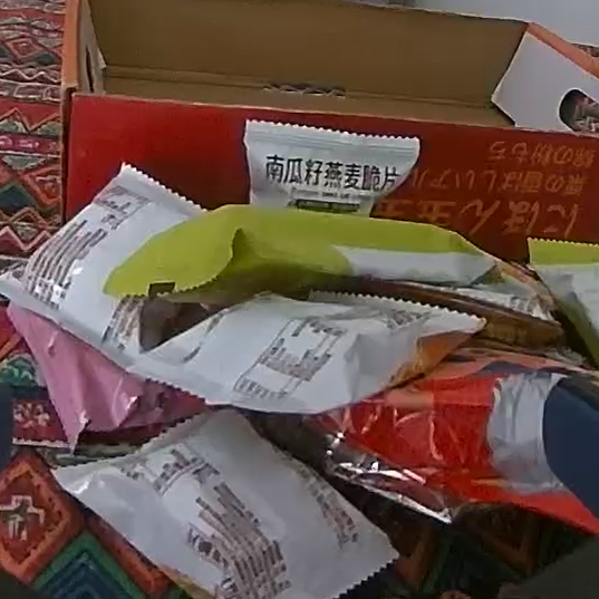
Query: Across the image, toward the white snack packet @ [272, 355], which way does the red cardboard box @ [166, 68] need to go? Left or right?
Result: right
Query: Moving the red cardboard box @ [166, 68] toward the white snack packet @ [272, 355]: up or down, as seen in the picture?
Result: down
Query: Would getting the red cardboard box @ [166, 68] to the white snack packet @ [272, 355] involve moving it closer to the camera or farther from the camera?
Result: closer
